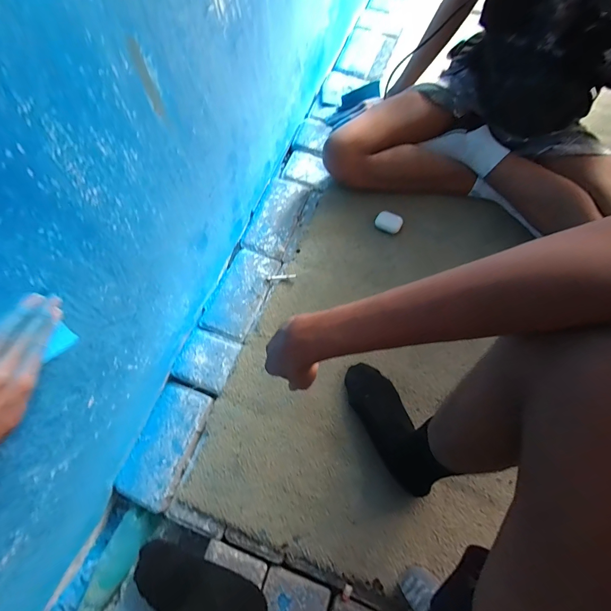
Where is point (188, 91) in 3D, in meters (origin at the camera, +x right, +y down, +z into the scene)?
(-0.168, -0.307, 0.485)

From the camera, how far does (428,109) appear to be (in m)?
0.748

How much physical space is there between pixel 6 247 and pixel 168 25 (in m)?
0.324

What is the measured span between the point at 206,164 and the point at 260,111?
218mm

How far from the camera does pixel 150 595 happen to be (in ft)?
1.774

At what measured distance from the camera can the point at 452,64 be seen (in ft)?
2.697

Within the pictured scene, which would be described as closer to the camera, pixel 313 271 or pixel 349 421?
pixel 349 421

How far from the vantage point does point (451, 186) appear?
30.76 inches

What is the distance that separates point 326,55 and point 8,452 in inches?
44.53

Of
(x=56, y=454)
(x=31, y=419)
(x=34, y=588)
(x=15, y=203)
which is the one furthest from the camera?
(x=34, y=588)

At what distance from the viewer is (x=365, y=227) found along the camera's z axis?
0.797 m

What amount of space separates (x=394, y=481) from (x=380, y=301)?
44.0cm

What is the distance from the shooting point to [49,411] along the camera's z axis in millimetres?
436

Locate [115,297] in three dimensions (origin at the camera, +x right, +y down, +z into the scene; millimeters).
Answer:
(-271, -12, 481)

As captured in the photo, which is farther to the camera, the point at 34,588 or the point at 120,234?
the point at 34,588

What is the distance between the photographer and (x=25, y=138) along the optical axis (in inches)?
12.15

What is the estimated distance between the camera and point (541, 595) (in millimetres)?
262

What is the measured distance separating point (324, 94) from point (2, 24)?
85.3cm

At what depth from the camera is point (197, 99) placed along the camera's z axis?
51.0 cm

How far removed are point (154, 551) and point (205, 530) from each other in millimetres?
90

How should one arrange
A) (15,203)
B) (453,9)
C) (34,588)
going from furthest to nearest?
(453,9) > (34,588) > (15,203)

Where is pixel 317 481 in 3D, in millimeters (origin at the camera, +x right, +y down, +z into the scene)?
(22, 313, 599)
